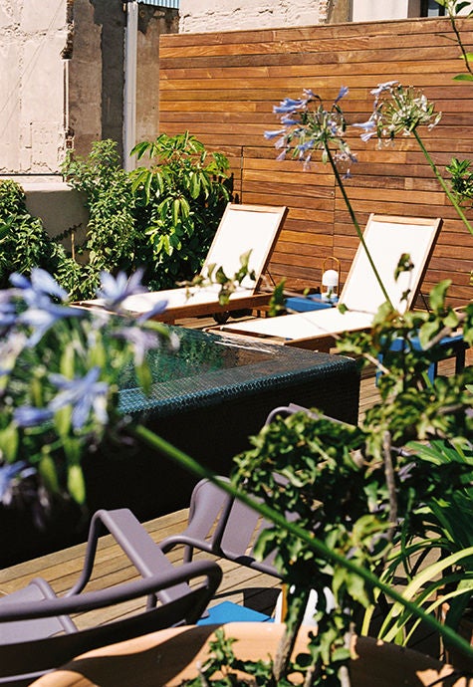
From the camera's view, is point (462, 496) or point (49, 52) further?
point (49, 52)

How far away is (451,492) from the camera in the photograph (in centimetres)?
125

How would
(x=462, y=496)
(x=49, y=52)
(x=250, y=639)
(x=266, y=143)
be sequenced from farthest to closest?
(x=49, y=52)
(x=266, y=143)
(x=462, y=496)
(x=250, y=639)

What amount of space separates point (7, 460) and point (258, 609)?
103 inches

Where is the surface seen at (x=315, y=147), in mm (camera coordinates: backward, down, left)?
(-1620, -314, -126)

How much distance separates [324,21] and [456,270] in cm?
425

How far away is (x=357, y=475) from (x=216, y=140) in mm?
8155

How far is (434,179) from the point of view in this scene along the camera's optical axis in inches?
297

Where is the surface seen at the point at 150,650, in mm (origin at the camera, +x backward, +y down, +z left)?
(-1383, 421, 117)

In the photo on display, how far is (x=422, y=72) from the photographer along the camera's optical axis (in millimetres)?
7574

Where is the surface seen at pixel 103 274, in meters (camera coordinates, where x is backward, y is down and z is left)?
(-0.99, -0.07, 0.13)

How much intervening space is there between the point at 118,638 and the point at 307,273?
7.03m

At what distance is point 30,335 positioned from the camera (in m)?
0.91

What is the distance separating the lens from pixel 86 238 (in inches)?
348

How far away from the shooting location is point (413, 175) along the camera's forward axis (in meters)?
7.74

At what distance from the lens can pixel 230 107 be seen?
896 centimetres

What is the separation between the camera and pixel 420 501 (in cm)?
126

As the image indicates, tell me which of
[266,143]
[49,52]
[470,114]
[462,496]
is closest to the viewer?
[462,496]

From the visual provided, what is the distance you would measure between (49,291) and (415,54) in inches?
284

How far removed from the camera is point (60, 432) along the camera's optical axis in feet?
2.41

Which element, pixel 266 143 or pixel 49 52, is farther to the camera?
pixel 49 52

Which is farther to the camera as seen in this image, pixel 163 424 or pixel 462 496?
pixel 163 424

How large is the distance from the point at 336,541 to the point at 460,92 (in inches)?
263
